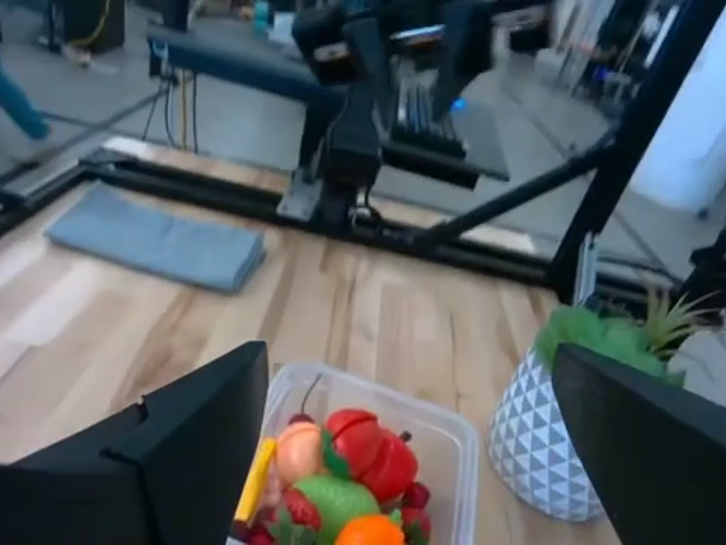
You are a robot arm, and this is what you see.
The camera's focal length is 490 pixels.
depth from camera for the surface at (327, 470)
Round it. around 36cm
Which is closest to the camera between the surface at (250, 300) and the surface at (328, 491)? the surface at (328, 491)
From the surface at (595, 501), how far is the surface at (232, 218)? Round it. around 57cm
closer to camera: the surface at (682, 147) or the surface at (595, 501)? the surface at (595, 501)
how far is the surface at (223, 364) from the surface at (327, 470) in real life
Round it. around 30cm
